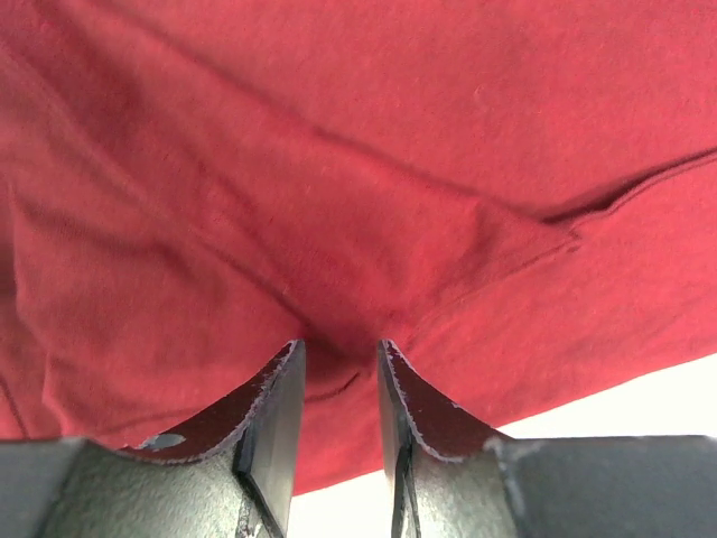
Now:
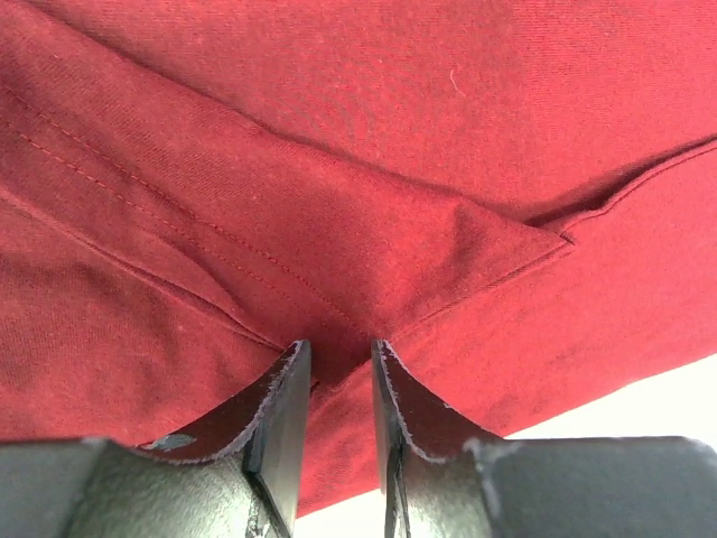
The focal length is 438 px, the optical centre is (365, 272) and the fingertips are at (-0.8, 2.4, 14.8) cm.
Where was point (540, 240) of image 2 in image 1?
[550, 235]
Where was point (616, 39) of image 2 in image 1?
[619, 65]
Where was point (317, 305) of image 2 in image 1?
[354, 288]
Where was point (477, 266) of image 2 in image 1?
[494, 257]
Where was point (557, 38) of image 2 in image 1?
[567, 63]
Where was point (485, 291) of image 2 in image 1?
[501, 281]
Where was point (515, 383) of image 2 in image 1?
[528, 373]
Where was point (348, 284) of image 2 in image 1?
[382, 269]
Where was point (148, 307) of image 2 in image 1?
[212, 282]
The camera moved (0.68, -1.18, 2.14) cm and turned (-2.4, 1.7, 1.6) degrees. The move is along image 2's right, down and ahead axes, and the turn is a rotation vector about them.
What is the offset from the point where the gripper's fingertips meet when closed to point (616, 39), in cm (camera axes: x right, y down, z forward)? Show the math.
In image 1: (619, 65)
Lens distortion: small
Corrected for the turn = (619, 65) rotated by (2.4, -1.7, -1.6) degrees = (601, 39)
Disparity in x = 601 - 616 = -15 px
Pixels from centre = 601 - 365 = 236 px
Depth = (focal length * move right - pixels from centre * move ahead) / disparity = (438 * 0.68 - 236 * 2.14) / (-15) = (297.84 - 505.04) / (-15) = -207.2 / (-15) = 13.8 cm
Right of the camera = (x - centre x) * depth / focal length = (616 - 365) * 13.8 / 438 = 7.9 cm
Down from the camera = (y - centre y) * depth / focal length = (39 - 272) * 13.8 / 438 = -7.3 cm
From the fingertips = (right, down, depth) - fingertips = (7.9, -7.3, 13.8) - (-0.8, 2.4, 14.8) = (8.7, -9.7, -1.0) cm
Would closing now pinch that exact spot? no
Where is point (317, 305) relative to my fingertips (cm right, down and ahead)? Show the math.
In image 1: (354, 288)
Lens distortion: small
Corrected for the turn = (354, 288) rotated by (2.4, -1.7, -1.6) degrees = (341, 270)
Disparity in y = 270 - 305 = -35 px
Pixels from centre = 270 - 272 = -2 px
Depth = (focal length * move down - pixels from centre * move ahead) / disparity = (438 * (-1.18) - (-2) * 2.14) / (-35) = (-516.84 - (-4.28)) / (-35) = -512.56 / (-35) = 14.6 cm
Right of the camera = (x - centre x) * depth / focal length = (317 - 365) * 14.6 / 438 = -1.6 cm
Down from the camera = (y - centre y) * depth / focal length = (305 - 272) * 14.6 / 438 = 1.1 cm
From the fingertips = (right, down, depth) - fingertips = (-1.6, 1.1, 14.6) - (-0.8, 2.4, 14.8) = (-0.8, -1.3, -0.2) cm
Would closing now pinch that exact spot? maybe
